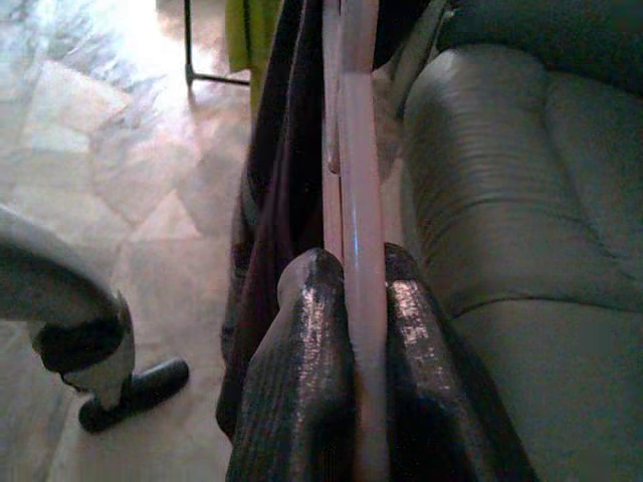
Could you estimate how far the point at (420, 298) is from the camera (inches)? Just the number.
2.7
Which one is deeper in the image, the point at (146, 347) or the point at (367, 247)?
point at (146, 347)
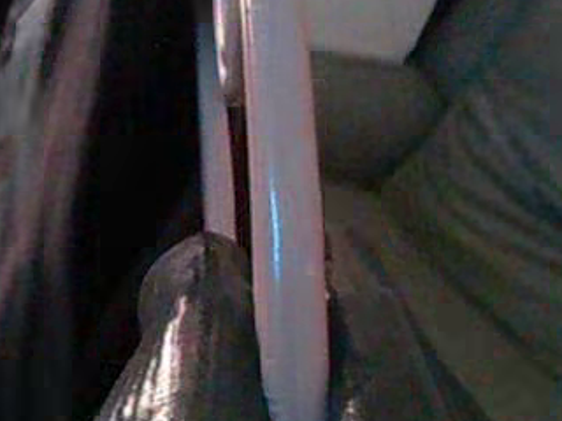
Could you estimate how far the point at (274, 156) is from the camera (inches)? Just the number.
2.8
Which one is deeper in the image, the point at (497, 42) or the white bar near (280, 378)?
point at (497, 42)
